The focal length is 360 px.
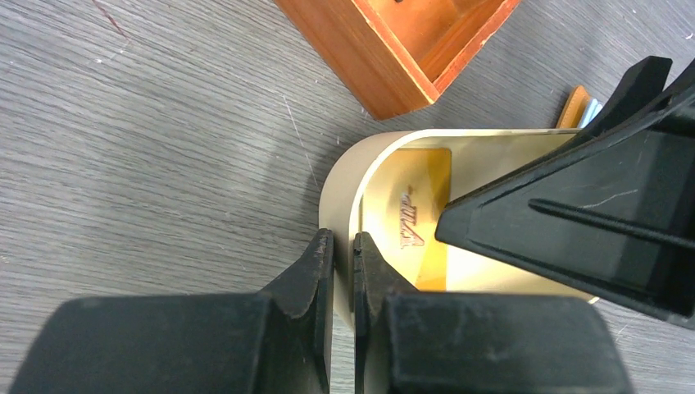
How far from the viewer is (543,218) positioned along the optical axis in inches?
4.88

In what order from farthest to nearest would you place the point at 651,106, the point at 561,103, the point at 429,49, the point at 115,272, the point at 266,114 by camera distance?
1. the point at 561,103
2. the point at 429,49
3. the point at 266,114
4. the point at 115,272
5. the point at 651,106

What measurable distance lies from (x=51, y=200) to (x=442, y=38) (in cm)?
20.6

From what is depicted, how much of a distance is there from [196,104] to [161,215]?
0.167 feet

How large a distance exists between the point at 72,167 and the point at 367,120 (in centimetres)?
13.4

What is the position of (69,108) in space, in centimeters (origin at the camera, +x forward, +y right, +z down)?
(13.8, -10.9, -3.6)

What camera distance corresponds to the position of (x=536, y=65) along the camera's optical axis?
24.4 cm

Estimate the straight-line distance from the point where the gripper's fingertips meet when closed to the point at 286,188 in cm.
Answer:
4.4

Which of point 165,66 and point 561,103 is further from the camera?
point 561,103

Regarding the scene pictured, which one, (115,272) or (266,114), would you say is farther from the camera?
(266,114)

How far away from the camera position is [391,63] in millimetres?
146

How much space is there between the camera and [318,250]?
122 millimetres

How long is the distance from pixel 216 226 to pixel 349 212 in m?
0.068

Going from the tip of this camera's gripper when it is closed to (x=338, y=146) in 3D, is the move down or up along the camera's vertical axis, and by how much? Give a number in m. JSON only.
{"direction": "up", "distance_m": 0.045}

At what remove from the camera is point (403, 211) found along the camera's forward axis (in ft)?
0.618

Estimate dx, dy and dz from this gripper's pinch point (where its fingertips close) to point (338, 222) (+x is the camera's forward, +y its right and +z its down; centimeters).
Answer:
(-0.7, -0.1, -0.9)

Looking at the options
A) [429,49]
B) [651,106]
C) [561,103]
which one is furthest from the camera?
[561,103]

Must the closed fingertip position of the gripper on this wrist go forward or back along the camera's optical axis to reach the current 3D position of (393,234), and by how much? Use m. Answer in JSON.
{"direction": "forward", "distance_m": 0.037}

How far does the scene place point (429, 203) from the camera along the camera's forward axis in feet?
0.638

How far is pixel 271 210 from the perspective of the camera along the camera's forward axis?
17.2cm

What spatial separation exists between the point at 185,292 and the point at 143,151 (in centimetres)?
6.4

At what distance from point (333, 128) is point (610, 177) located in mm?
120

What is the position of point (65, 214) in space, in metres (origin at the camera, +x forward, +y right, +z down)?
(0.139, -0.111, 0.006)

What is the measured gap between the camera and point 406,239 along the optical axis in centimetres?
19.0

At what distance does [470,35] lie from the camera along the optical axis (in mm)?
164

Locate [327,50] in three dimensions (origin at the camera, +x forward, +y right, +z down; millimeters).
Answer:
(171, -10, -72)

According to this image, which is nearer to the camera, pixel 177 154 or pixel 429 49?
pixel 177 154
